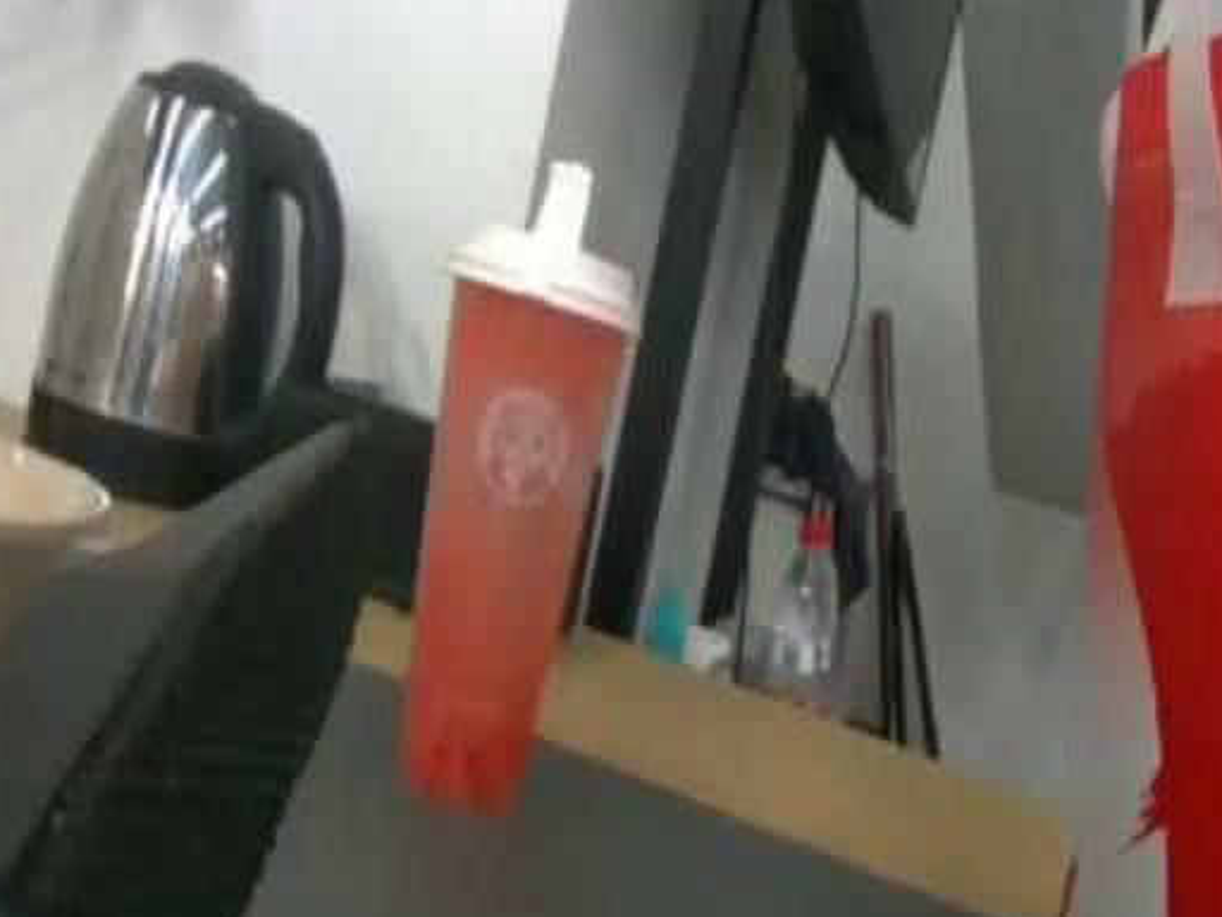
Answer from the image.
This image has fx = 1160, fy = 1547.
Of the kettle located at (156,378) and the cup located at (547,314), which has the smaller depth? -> Going with the cup.
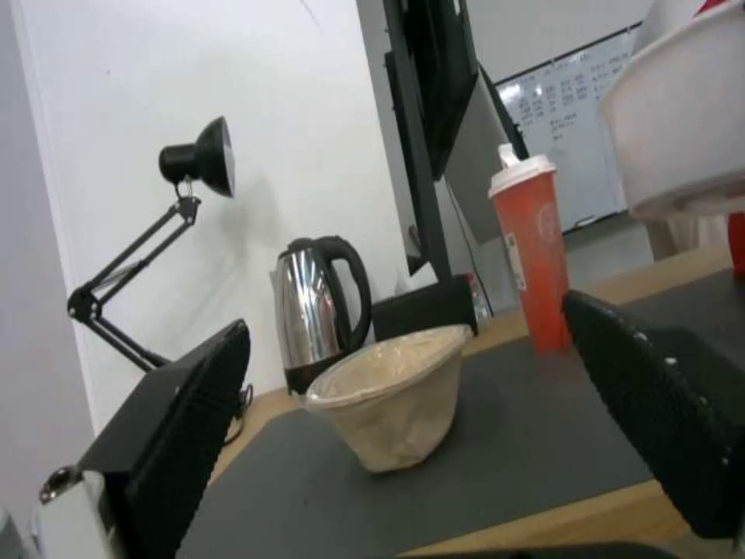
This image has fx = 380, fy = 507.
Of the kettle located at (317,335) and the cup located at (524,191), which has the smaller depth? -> Going with the cup.
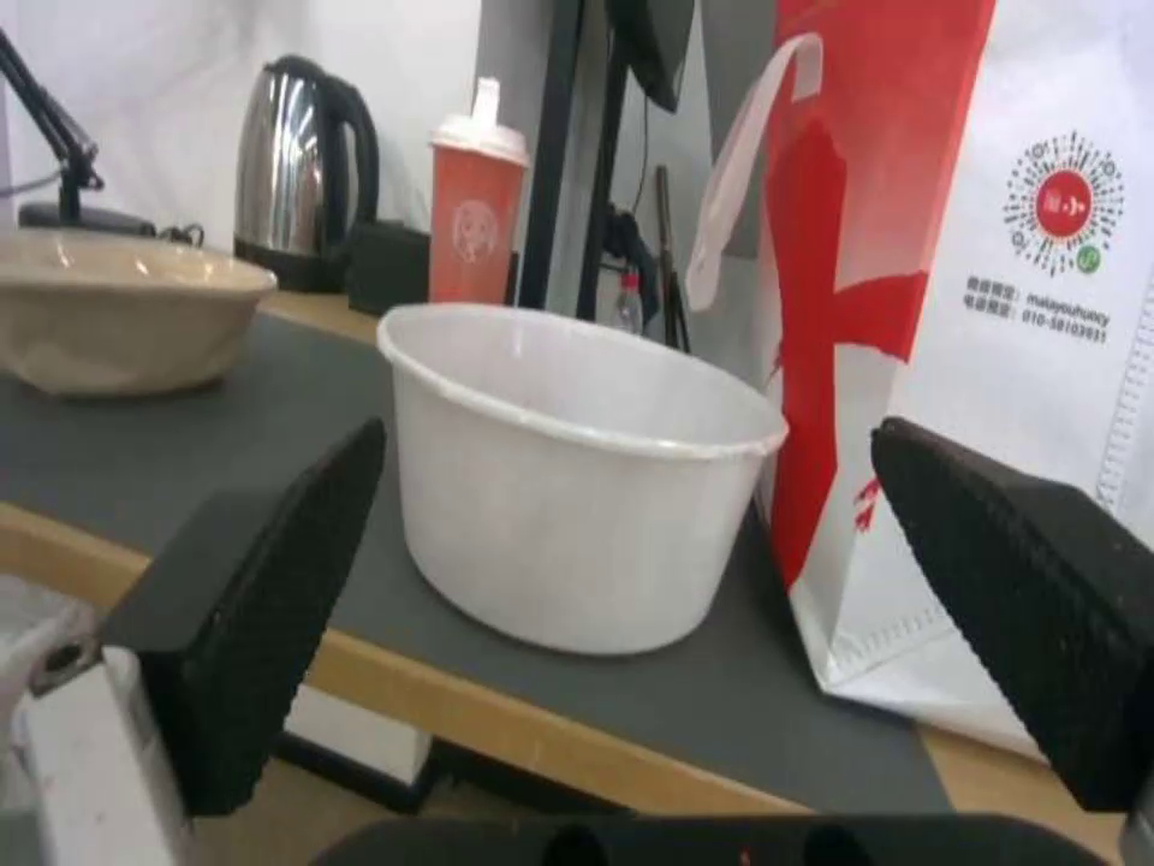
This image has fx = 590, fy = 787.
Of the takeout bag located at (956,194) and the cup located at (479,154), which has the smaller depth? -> Going with the takeout bag.
